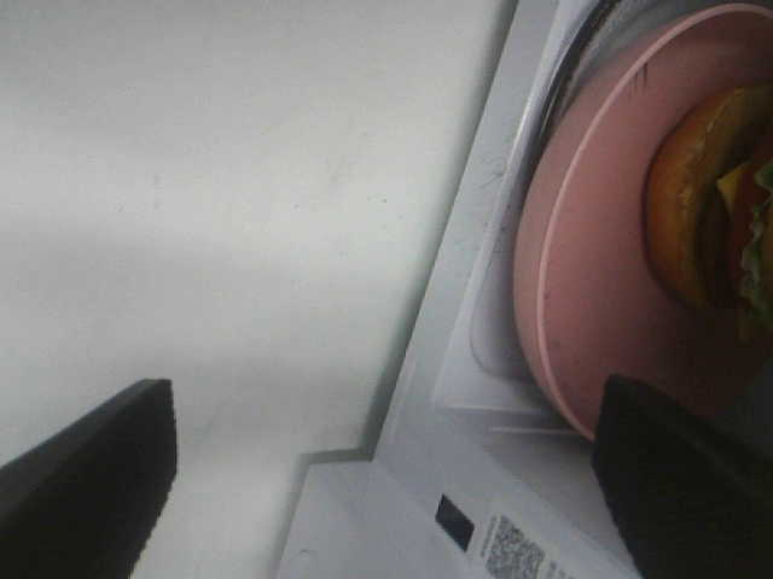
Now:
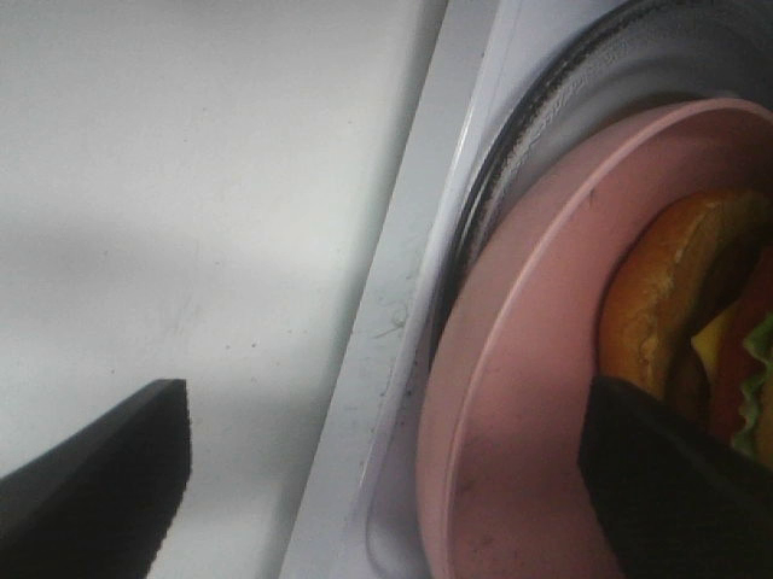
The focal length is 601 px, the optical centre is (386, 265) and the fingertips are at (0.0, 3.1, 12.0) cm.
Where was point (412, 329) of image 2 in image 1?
[509, 177]
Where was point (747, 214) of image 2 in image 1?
[763, 103]
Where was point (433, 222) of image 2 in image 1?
[527, 98]
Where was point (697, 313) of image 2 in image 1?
[722, 171]
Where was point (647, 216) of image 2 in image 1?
[686, 105]
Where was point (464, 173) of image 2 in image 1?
[551, 62]
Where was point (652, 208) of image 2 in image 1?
[690, 99]
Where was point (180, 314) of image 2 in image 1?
[339, 169]
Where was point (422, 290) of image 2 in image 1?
[518, 147]
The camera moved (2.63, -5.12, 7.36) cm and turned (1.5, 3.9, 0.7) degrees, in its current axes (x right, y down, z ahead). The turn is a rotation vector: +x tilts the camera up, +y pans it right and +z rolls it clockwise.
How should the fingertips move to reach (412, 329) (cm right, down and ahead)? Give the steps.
In image 1: (509, 177)
Lens distortion: small
Without the rotation = (509, 177) rotated by (-1.5, -3.9, -0.7) degrees = (466, 193)
Disparity in y = 193 - 329 = -136 px
Pixels from centre = 193 - 265 = -72 px
Depth = (focal length * move down - pixels from centre * move ahead) / disparity = (601 * (-5.12) - (-72) * 7.36) / (-136) = (-3077.12 - (-529.92)) / (-136) = -2547.2 / (-136) = 18.7 cm
Right of the camera = (x - centre x) * depth / focal length = (412 - 386) * 18.7 / 601 = 0.8 cm
Down from the camera = (y - centre y) * depth / focal length = (329 - 265) * 18.7 / 601 = 2.0 cm
Offset = (right, down, depth) - fingertips = (0.8, 2.0, 18.7) - (0.0, 3.1, 12.0) = (0.8, -1.1, 6.7) cm
Is that point where the fingertips would close? no
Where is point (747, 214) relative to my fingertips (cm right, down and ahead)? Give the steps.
In image 1: (763, 103)
Lens distortion: small
Without the rotation = (763, 103) rotated by (-1.5, -3.9, -0.7) degrees = (704, 122)
Disparity in y = 122 - 214 = -92 px
Pixels from centre = 122 - 265 = -143 px
Depth = (focal length * move down - pixels from centre * move ahead) / disparity = (601 * (-5.12) - (-143) * 7.36) / (-92) = (-3077.12 - (-1052.48)) / (-92) = -2024.64 / (-92) = 22.0 cm
Right of the camera ≈ 13.0 cm
Down from the camera ≈ -1.9 cm
Offset = (right, down, depth) - fingertips = (13.0, -1.9, 22.0) - (0.0, 3.1, 12.0) = (13.0, -5.0, 10.0) cm
Is that point where the fingertips would close? no
